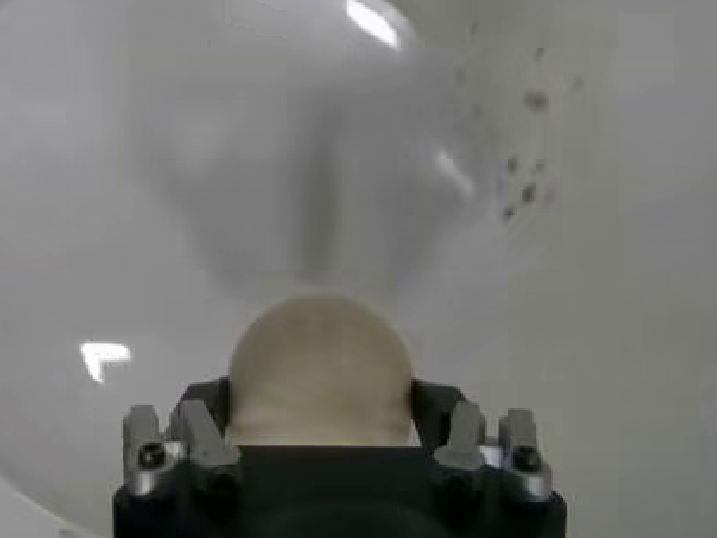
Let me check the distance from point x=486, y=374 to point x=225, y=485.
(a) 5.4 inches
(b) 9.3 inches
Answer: b
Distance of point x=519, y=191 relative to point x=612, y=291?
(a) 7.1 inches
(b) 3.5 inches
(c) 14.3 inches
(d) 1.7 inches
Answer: b
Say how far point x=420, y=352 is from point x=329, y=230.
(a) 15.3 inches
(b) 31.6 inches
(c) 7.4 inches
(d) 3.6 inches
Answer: d
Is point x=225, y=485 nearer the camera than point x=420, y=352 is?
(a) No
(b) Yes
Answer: b
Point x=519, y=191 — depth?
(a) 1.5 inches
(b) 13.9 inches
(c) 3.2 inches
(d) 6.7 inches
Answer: b
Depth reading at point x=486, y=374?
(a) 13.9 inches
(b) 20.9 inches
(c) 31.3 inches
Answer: a
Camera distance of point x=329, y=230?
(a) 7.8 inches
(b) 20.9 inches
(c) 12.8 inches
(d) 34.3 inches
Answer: c
